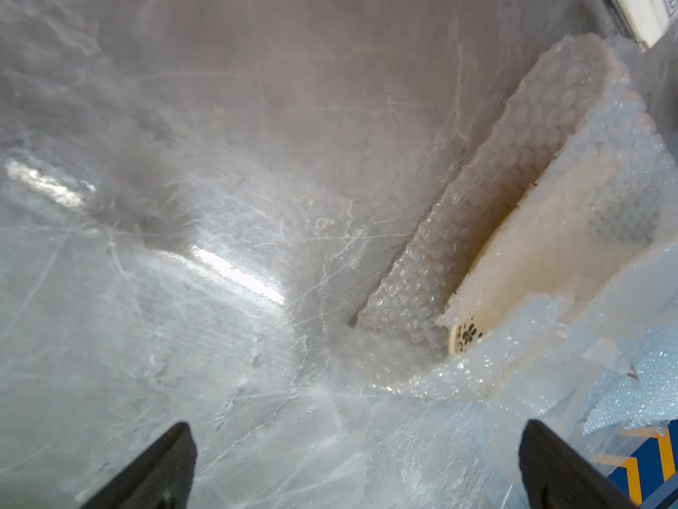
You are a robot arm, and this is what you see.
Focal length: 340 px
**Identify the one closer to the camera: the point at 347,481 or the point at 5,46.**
Between the point at 5,46 and the point at 347,481, the nearer to the camera turns out to be the point at 5,46.

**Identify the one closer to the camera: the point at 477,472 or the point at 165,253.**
Between the point at 165,253 and the point at 477,472, the nearer to the camera turns out to be the point at 165,253.

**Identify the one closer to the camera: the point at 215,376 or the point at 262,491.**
Between the point at 262,491 and the point at 215,376, the nearer to the camera turns out to be the point at 215,376.

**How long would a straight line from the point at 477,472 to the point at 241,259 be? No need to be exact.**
The real-world distance between the point at 477,472 and the point at 241,259 is approximately 35 cm.

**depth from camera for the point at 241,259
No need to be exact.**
In camera coordinates, the point at 241,259 has a depth of 13 cm.

